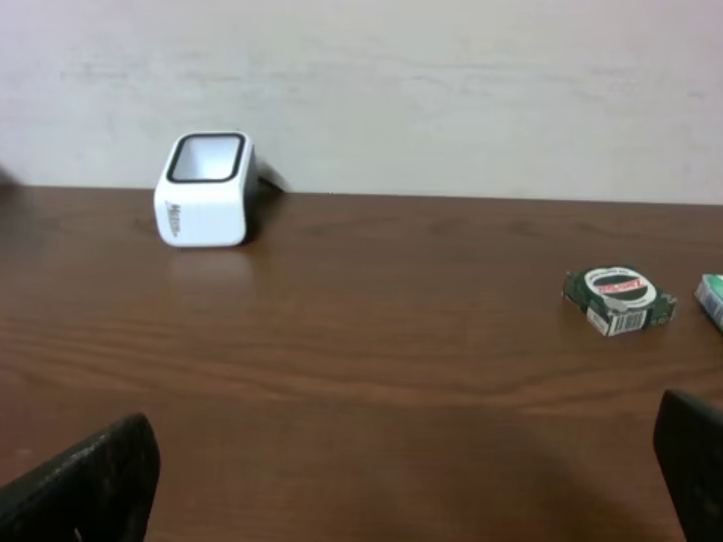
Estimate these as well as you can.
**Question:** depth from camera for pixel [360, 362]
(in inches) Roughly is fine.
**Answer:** Looks like 14 inches.

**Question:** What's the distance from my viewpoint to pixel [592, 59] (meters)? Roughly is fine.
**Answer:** It's about 0.50 meters away.

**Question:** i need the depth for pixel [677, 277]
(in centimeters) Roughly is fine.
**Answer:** 44 centimeters or so.

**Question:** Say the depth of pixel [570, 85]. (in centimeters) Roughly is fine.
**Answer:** 51 centimeters or so.

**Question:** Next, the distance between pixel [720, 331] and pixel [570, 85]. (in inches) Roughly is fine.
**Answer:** About 12 inches.

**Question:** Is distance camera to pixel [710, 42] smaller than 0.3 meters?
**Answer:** nope

